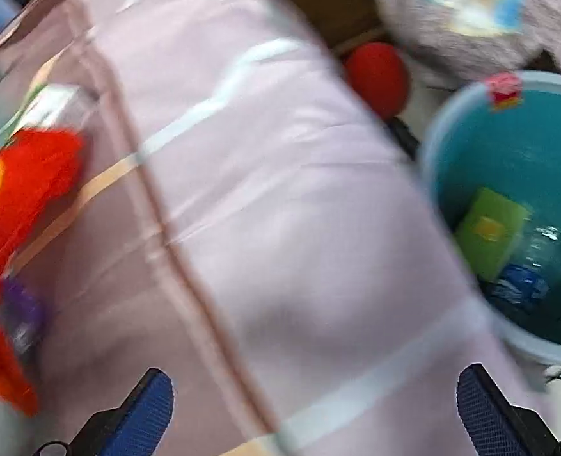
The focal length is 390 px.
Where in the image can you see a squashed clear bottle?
[529,271]

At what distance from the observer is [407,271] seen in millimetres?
172

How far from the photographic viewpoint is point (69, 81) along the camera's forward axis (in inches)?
13.16

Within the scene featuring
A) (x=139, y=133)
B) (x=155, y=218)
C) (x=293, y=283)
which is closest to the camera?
(x=293, y=283)

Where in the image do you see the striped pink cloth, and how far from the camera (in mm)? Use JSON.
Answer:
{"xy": [258, 213], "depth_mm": 197}

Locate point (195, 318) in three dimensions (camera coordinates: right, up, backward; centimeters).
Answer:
(-4.5, -4.6, -19.7)

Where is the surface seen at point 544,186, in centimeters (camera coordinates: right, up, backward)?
(28.3, 5.2, -35.6)

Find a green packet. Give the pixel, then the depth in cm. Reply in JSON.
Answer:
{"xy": [491, 229], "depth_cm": 36.8}

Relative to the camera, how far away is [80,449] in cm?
7.0

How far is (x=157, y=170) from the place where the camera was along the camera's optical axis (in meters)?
0.247

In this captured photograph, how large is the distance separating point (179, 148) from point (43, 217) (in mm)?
133

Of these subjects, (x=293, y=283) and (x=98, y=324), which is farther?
(x=98, y=324)

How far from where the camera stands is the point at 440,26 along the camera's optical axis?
0.286 metres

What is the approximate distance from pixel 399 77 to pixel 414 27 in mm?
422

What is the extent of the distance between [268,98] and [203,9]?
0.108 meters

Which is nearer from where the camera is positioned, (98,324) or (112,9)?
(98,324)

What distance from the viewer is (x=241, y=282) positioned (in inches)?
7.54

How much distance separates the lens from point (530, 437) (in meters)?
0.065

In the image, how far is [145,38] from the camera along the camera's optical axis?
28.9cm

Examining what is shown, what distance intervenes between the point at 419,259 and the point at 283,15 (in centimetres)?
21.5
